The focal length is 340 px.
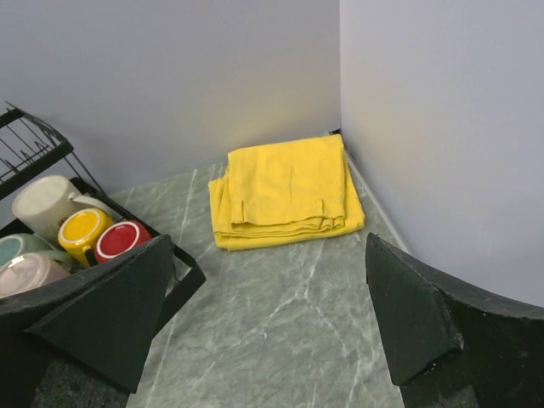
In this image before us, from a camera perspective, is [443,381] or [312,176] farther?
[312,176]

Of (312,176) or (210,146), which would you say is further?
(210,146)

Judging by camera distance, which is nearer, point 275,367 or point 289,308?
point 275,367

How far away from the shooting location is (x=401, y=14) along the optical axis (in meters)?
0.421

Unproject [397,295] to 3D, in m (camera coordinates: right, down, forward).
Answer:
(0.038, 0.030, 0.107)

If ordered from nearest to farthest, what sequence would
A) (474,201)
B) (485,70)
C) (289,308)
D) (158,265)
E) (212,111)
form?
(158,265)
(485,70)
(474,201)
(289,308)
(212,111)

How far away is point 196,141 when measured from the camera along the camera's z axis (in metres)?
0.737

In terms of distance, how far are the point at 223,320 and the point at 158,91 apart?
43.8 centimetres

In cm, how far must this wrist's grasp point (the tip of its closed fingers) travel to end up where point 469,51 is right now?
31.0

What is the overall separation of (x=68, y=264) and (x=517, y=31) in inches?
26.94

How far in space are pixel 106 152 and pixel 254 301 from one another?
1.465 ft

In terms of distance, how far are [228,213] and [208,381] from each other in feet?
0.940

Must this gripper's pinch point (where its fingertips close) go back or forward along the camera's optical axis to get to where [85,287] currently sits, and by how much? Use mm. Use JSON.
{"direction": "back", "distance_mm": 62}

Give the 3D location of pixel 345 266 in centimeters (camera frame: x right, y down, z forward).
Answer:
(11.3, 10.7, 56.4)

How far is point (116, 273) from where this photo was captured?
100mm

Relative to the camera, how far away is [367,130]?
2.123 ft

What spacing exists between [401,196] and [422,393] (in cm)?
52.0

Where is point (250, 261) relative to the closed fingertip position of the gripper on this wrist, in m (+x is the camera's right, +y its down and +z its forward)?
(-0.045, 0.086, 0.448)

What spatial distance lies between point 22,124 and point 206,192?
0.363m

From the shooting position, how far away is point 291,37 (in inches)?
24.71

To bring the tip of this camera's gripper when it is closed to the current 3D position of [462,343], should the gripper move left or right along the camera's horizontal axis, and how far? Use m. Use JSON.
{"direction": "right", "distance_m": 0.044}

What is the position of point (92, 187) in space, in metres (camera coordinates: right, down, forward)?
(-0.390, -0.032, 0.694)

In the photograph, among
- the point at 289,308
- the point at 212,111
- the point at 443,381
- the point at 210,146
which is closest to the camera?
the point at 443,381

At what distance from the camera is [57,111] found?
614mm

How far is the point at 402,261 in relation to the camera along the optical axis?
107mm

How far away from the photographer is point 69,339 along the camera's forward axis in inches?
3.06

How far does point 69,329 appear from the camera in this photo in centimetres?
7.8
